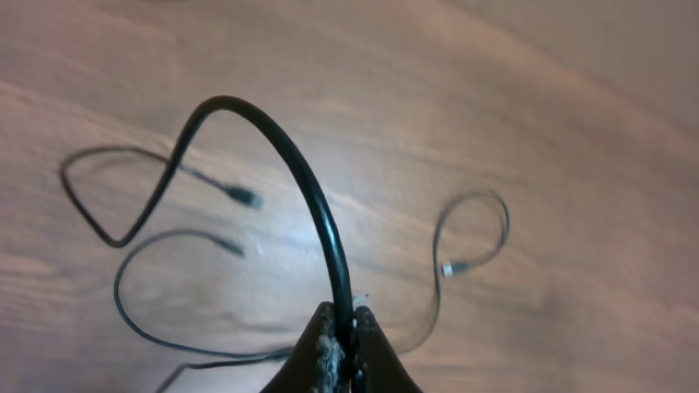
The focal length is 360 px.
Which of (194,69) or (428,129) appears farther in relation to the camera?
(428,129)

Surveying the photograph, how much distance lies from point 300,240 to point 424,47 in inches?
13.81

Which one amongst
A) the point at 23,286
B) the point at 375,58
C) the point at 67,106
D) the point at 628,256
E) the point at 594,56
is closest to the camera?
the point at 23,286

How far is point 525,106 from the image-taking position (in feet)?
1.949

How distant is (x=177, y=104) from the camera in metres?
0.411

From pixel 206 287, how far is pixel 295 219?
0.409 feet

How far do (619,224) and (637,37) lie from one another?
37.2cm

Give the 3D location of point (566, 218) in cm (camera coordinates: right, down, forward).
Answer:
(35.7, 3.6, 58.0)

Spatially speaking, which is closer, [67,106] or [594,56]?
[67,106]

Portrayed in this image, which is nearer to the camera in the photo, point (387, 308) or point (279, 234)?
point (279, 234)

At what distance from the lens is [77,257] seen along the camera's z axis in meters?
0.354

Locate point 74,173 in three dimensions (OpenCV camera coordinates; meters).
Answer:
(-0.285, -0.024, 0.365)

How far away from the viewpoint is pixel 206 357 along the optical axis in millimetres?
376

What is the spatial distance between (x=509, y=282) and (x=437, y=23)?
16.32 inches

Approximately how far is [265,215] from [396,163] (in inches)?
7.54

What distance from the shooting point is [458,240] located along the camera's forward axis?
0.505 meters

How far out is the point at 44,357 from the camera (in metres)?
0.332

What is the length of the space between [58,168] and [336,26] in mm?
376

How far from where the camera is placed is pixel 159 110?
1.322ft

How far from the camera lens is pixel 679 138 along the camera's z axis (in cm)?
72.1

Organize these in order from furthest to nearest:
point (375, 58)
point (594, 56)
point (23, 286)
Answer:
point (594, 56) → point (375, 58) → point (23, 286)

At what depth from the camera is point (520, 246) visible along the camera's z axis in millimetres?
539

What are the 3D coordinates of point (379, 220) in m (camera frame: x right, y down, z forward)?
(0.039, 0.032, 0.469)
